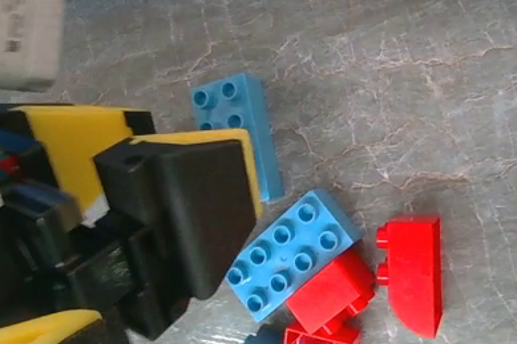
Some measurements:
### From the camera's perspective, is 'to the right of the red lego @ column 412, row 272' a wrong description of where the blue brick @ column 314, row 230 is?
Yes

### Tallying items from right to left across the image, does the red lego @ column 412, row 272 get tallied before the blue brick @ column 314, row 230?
Yes

